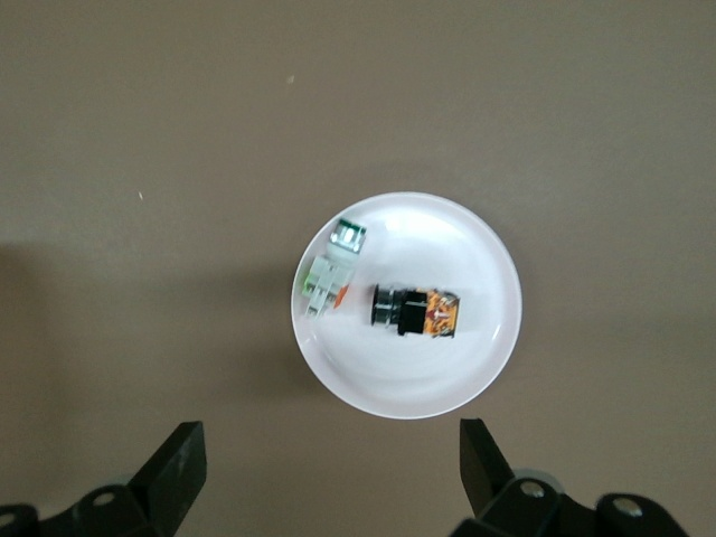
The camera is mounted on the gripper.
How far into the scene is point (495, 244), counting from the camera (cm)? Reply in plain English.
Point (495, 244) has a depth from the camera of 34.0 centimeters.
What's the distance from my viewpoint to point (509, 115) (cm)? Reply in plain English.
Measured from the camera, point (509, 115) is 34.2 centimeters away.
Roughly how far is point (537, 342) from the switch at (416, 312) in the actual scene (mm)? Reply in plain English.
The distance from point (537, 342) to the switch at (416, 312) is 108 millimeters.
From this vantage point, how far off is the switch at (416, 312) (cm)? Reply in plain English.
The estimated depth of the switch at (416, 312) from the camera is 33.4 centimeters.
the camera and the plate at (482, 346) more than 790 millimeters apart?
no
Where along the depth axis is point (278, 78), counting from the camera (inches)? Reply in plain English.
The range from the camera to point (278, 78) is 14.1 inches.
